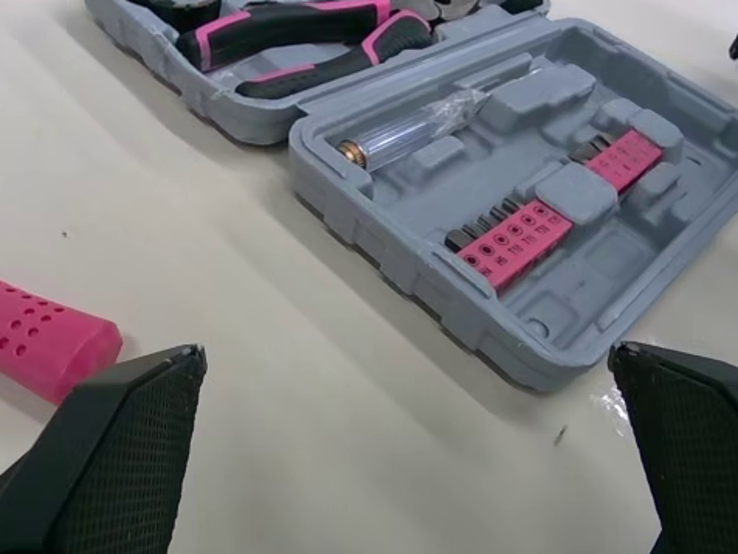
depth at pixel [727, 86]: 13 inches
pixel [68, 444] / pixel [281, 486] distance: 3 inches
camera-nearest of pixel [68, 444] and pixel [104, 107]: Pixel [68, 444]
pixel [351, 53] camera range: 10 inches
